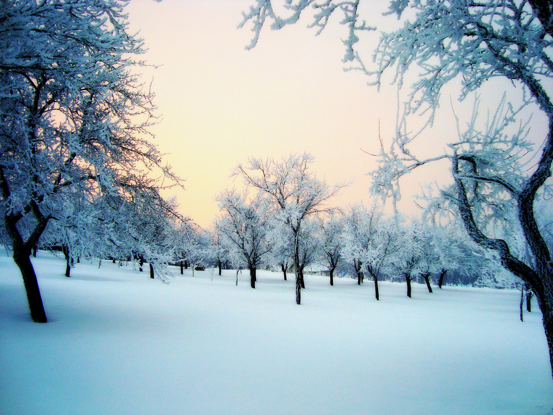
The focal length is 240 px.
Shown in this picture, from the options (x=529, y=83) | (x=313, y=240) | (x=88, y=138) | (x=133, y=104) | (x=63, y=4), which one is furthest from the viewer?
(x=313, y=240)

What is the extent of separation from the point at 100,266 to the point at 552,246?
4011 cm

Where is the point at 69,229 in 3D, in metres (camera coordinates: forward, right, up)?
(5.56, -4.76, -0.51)

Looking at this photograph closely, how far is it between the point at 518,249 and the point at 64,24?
21.7 m

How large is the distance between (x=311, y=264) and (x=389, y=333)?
933 inches

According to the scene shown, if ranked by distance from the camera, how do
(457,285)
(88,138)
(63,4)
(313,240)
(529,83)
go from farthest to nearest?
(457,285) > (313,240) > (88,138) > (529,83) > (63,4)

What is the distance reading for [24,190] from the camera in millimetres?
4539

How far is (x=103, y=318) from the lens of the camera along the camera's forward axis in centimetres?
730

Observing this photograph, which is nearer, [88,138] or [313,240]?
[88,138]

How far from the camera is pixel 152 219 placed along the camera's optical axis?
24.6ft

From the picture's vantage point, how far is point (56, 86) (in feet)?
15.8

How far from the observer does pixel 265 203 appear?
15617 mm

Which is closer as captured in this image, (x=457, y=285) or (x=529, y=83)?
(x=529, y=83)

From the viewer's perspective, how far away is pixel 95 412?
314 cm

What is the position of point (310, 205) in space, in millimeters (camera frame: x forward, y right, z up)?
(14805, 2064, 95)

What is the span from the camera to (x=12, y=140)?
16.5ft

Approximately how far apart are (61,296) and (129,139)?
766 cm

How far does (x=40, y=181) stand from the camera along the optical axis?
5.53m

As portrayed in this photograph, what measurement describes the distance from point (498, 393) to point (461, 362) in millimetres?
2056

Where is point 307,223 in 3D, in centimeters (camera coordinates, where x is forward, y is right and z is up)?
(2783, 360, -185)

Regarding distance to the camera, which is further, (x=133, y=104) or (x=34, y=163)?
(x=133, y=104)

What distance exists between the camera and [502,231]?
16.4ft

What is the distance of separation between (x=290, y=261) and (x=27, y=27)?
1278 inches
